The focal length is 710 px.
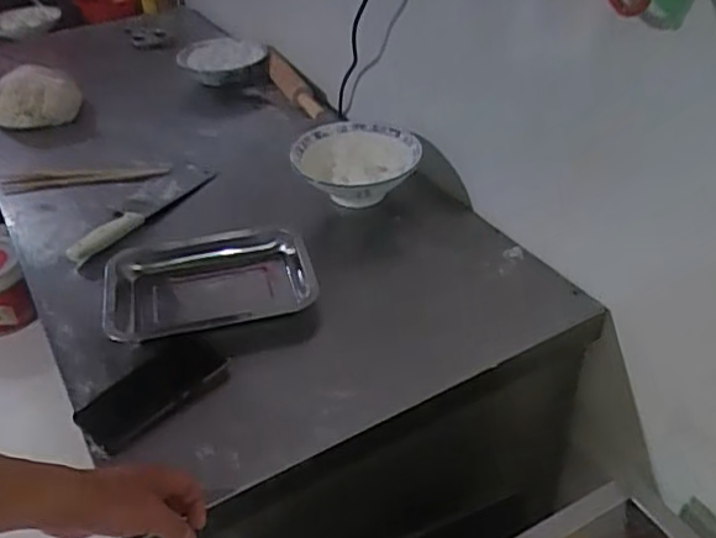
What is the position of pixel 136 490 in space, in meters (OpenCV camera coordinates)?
(-0.179, 0.179, 0.572)

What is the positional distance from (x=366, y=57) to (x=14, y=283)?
3.465 ft

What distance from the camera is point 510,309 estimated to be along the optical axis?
998 mm

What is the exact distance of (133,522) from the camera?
0.58m

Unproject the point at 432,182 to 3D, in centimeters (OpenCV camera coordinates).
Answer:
(10.7, -12.4, 100.9)

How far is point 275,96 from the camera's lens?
47.42 inches

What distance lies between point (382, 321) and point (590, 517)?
393mm

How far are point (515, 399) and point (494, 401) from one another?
0.126 ft

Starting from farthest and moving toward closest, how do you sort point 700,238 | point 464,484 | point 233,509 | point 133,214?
point 700,238
point 133,214
point 464,484
point 233,509

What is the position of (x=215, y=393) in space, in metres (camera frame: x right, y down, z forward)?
(-0.156, 0.136, 0.776)

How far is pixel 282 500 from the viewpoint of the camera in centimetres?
71.4

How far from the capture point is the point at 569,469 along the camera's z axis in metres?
0.94

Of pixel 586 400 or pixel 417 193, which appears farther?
pixel 417 193

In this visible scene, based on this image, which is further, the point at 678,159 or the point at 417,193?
the point at 678,159

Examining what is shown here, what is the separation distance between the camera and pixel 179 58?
1174 millimetres

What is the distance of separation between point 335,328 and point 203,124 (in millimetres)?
416

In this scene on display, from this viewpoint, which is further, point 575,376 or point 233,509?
point 575,376

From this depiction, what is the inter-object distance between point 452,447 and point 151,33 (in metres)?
0.94

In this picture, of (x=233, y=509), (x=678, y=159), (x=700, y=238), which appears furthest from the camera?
(x=700, y=238)

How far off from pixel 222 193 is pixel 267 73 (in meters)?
0.28

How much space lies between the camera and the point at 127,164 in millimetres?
1101

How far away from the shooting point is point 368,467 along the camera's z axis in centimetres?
76.7

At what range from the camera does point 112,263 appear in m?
0.89
